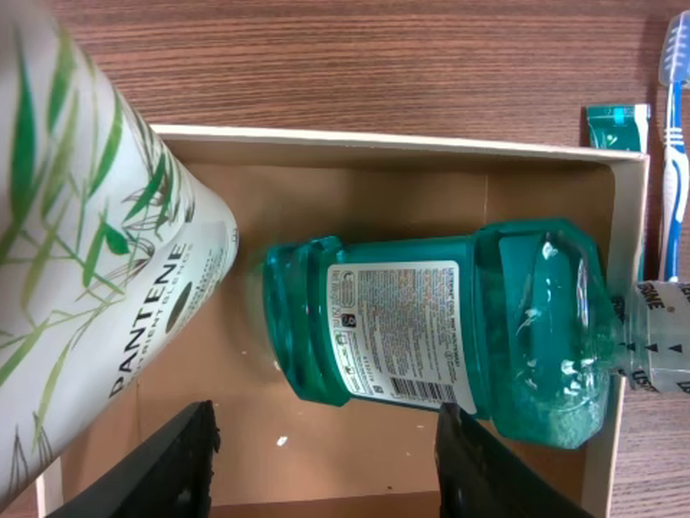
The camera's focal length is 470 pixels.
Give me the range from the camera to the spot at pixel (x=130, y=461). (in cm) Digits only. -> 6.7
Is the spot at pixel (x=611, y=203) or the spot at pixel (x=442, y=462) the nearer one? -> spot at pixel (x=442, y=462)
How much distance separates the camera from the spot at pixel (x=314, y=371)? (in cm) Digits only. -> 20.0
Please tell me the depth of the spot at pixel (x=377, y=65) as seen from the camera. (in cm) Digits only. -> 23.3
